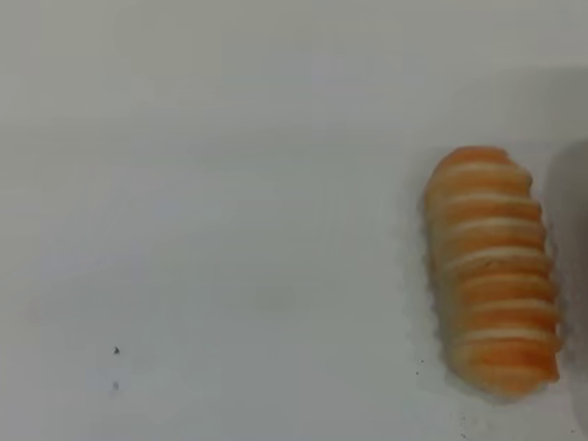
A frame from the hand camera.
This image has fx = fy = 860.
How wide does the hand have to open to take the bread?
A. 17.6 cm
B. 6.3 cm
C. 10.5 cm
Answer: B
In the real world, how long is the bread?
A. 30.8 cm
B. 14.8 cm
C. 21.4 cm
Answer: B
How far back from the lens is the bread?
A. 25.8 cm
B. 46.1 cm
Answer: B
